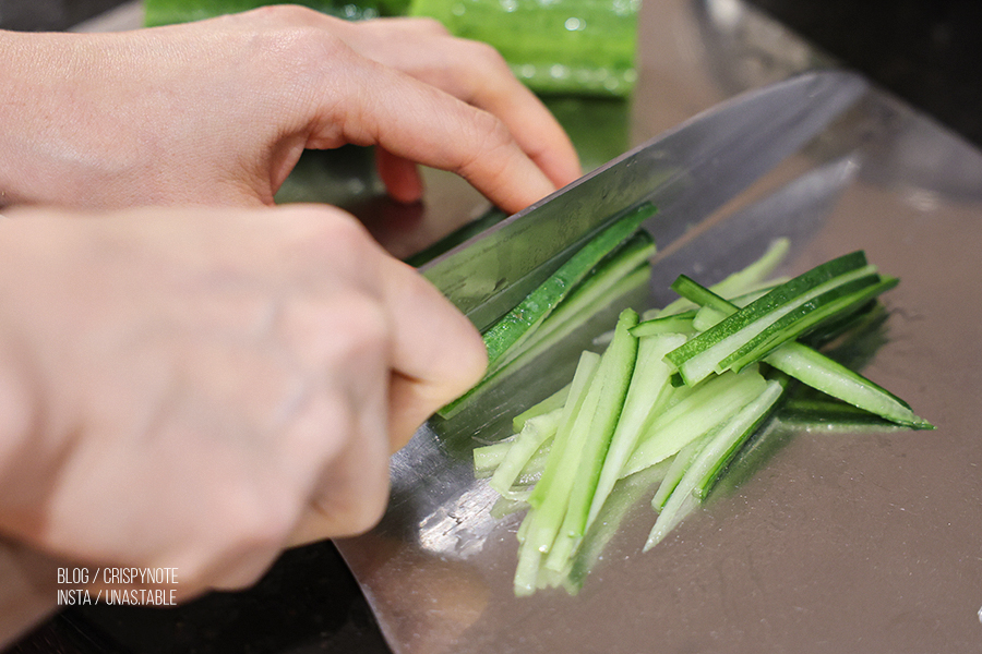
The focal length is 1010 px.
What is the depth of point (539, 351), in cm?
26.6
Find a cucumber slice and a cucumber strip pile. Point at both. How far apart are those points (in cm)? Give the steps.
Cucumber slice: pixel (821, 370), depth ≈ 24.5 cm
Cucumber strip pile: pixel (681, 406), depth ≈ 24.1 cm
Offset across the image ≈ 3.5 cm
Depth offset = 24.5 − 24.1 = 0.4 cm
Distance = √(offset across the image² + depth offset²) = √(3.5² + 0.4²) = 3.5 cm
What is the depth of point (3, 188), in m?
0.234
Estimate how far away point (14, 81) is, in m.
0.231
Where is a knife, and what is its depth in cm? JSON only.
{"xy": [643, 179], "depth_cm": 27.8}
